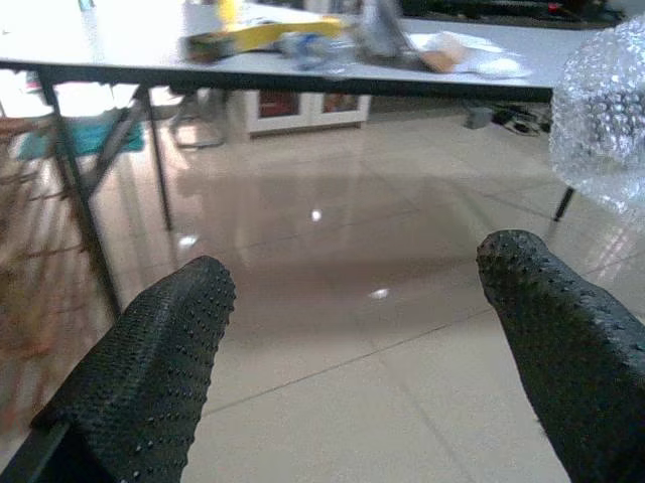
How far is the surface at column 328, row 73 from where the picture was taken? 22.0 inches
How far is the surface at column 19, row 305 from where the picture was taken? 22.2 inches
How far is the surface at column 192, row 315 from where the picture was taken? 3.0 inches
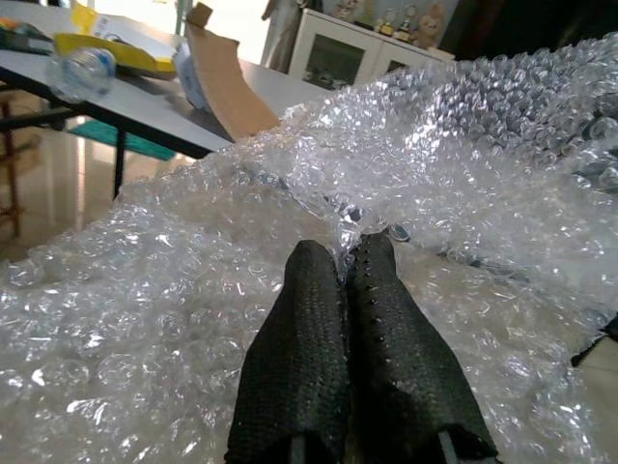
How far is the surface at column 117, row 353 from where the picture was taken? 3.8 inches
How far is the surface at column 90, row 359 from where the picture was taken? 3.7 inches
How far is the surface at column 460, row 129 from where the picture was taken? 6.2 inches
